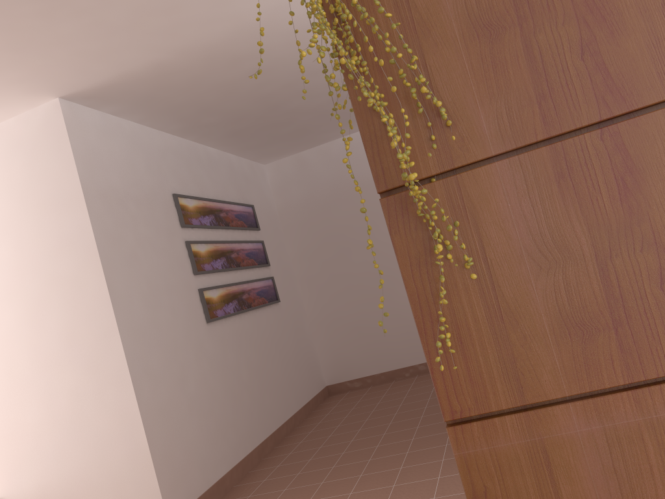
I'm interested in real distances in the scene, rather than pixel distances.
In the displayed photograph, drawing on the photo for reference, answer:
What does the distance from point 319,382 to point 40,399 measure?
2.99 meters

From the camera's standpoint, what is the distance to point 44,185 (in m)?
3.24

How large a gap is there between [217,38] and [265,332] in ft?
8.56

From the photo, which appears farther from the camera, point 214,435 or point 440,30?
point 214,435

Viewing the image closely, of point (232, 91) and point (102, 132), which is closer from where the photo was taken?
point (102, 132)

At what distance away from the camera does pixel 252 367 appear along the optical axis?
4502 millimetres

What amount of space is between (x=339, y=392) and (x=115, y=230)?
3.28 meters

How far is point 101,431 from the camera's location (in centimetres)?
317

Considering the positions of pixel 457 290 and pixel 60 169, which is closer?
pixel 457 290

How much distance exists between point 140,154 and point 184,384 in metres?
1.54

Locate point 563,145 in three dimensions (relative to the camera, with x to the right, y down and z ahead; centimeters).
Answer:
(36, -16, 90)

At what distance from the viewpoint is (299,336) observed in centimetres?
562

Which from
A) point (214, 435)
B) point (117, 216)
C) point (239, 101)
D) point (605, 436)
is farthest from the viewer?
point (239, 101)

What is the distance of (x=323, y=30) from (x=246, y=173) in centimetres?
469

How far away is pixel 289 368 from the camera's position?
17.0ft

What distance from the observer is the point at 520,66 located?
0.92 meters

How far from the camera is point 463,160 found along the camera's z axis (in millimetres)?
945

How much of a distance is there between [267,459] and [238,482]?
0.39 meters

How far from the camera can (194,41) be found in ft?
9.90

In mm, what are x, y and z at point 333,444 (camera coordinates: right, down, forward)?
(7, 1371, 4047)

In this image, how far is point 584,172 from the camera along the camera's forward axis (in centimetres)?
90

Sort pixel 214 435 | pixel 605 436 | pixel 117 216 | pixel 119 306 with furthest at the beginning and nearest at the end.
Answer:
pixel 214 435
pixel 117 216
pixel 119 306
pixel 605 436

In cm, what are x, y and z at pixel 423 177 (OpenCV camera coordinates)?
(15, -12, 96)
